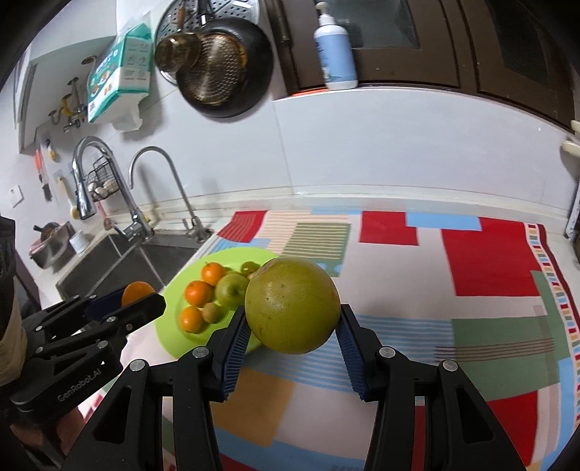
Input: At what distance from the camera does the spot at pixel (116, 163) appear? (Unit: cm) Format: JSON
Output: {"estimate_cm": 46.5}
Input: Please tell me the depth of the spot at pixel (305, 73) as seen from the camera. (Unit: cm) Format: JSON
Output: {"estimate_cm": 35.1}
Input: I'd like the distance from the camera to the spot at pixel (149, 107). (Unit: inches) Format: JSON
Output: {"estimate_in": 16.4}
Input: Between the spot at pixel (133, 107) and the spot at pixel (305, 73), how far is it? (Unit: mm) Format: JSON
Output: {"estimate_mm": 423}
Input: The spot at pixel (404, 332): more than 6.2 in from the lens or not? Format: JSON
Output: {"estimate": true}
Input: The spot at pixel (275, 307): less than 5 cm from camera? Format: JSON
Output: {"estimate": false}
